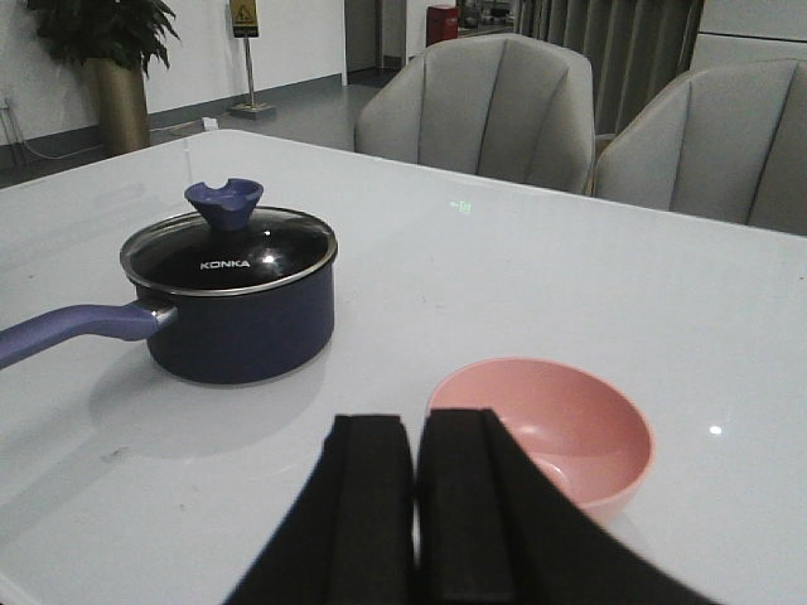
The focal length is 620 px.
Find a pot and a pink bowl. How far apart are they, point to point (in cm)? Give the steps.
Pot: pixel (240, 315), depth ≈ 46.2 cm
Pink bowl: pixel (555, 435), depth ≈ 42.9 cm
Difference across the image ≈ 24.0 cm
Depth difference = 46.2 - 42.9 = 3.3 cm
Straight-line distance = √(difference across the image² + depth difference²) = √(24.0² + 3.3²) = 24.2 cm
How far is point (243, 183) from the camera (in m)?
0.520
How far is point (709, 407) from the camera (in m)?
0.484
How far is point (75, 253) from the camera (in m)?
0.710
